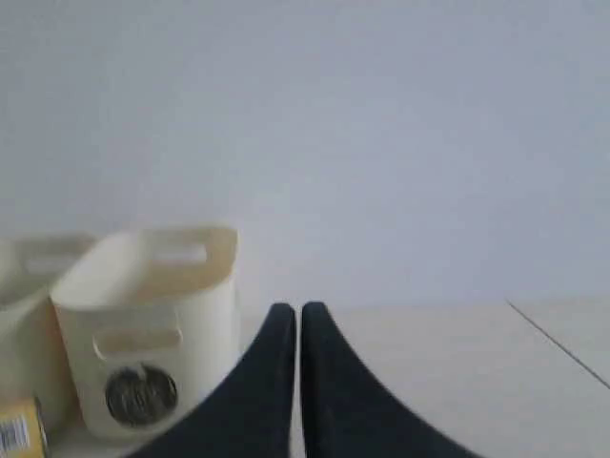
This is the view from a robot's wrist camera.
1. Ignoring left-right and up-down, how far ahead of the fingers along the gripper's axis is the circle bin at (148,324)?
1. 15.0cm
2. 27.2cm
2. 27.2cm
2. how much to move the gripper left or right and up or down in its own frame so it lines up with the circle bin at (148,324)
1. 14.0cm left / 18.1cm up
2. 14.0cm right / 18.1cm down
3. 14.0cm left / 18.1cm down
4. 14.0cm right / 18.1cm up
3. 14.0cm left / 18.1cm down
